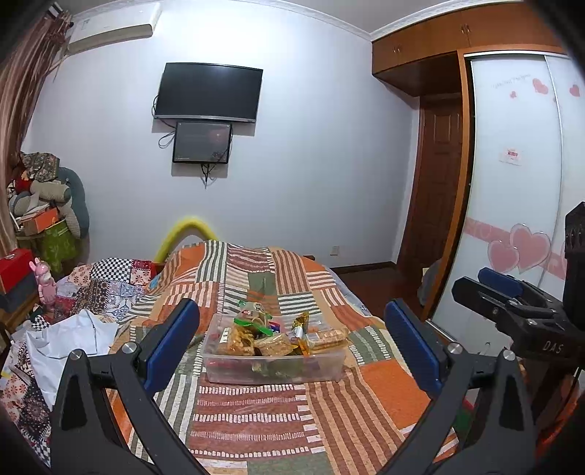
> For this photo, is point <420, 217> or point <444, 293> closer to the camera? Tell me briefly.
Point <444, 293>, it seems.
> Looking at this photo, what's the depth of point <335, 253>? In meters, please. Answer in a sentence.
I'd estimate 2.14 m.
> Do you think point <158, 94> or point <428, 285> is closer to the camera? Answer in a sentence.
Point <158, 94> is the nearer one.
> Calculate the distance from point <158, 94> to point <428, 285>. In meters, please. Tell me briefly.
roughly 2.53 m
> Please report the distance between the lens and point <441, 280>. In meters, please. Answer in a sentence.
It's roughly 1.21 m from the lens.
